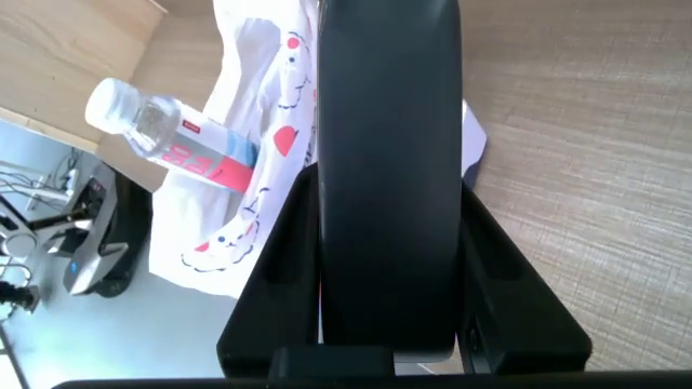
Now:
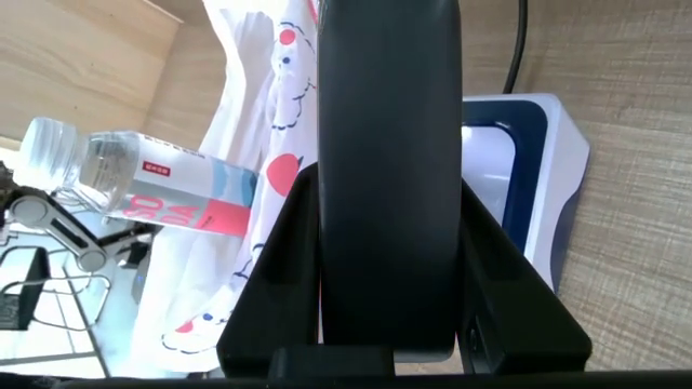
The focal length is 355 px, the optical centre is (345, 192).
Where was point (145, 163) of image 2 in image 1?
[184, 121]
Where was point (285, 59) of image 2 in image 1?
[291, 59]
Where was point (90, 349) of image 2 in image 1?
[2, 346]
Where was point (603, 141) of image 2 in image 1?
[495, 134]
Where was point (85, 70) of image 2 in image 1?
[67, 44]
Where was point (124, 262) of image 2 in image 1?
[56, 249]
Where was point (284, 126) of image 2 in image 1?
[288, 106]
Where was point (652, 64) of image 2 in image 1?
[524, 90]
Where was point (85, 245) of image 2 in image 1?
[15, 227]
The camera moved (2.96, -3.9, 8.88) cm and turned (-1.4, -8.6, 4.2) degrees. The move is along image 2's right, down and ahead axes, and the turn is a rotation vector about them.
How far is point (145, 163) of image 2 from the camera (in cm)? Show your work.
Same point in image 1: (184, 121)
Lens distortion: small
With the camera's turn undone = (184, 121) rotated by (1.4, 8.6, -4.2) degrees = (239, 126)
Parallax in x = 239 - 145 = 94 px
Pixels from centre = 239 - 345 = -106 px
Depth = (focal length × move right - pixels from centre × move ahead) / parallax = (355 × 2.96 - (-106) × 8.88) / 94 = (1050.8 - (-941.28)) / 94 = 1992.08 / 94 = 21.2 cm
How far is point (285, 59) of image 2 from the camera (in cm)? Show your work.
Same point in image 1: (291, 59)
Lens distortion: small
With the camera's turn undone = (291, 59) rotated by (1.4, 8.6, -4.2) degrees = (335, 53)
Parallax in x = 335 - 285 = 50 px
Pixels from centre = 335 - 345 = -10 px
Depth = (focal length × move right - pixels from centre × move ahead) / parallax = (355 × 2.96 - (-10) × 8.88) / 50 = (1050.8 - (-88.8)) / 50 = 1139.6 / 50 = 22.8 cm
